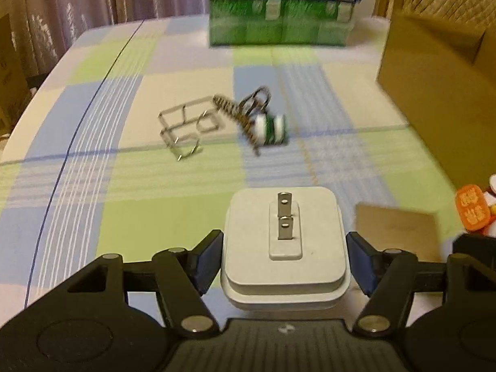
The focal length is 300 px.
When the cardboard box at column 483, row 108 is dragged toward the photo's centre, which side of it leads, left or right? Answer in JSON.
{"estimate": "left"}

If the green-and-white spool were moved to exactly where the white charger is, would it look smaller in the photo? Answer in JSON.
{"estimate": "no"}

